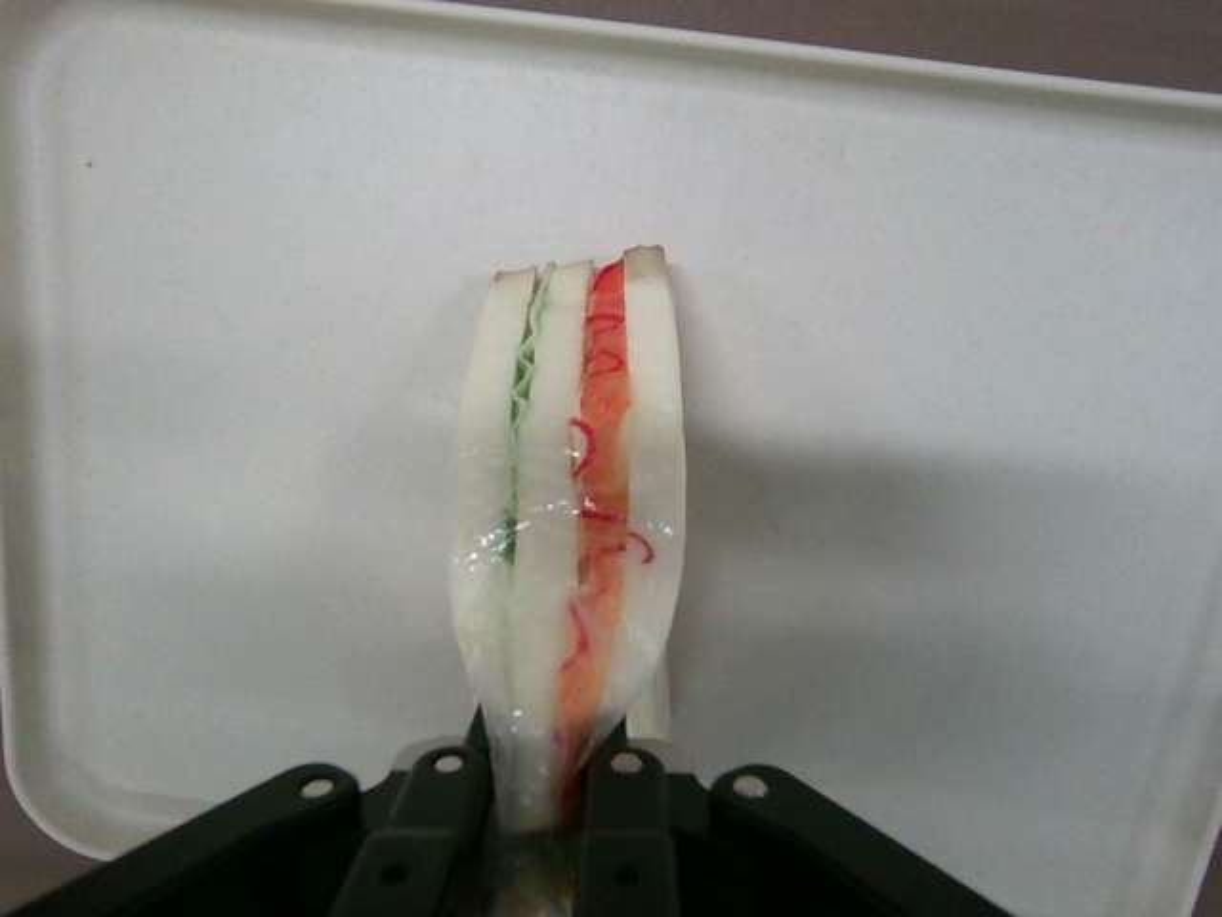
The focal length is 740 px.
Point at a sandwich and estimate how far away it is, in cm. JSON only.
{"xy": [573, 518], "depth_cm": 14.1}
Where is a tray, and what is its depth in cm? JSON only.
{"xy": [955, 383], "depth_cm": 21.1}
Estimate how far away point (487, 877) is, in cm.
11.7
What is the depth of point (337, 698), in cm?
24.0
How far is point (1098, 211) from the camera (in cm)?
20.0
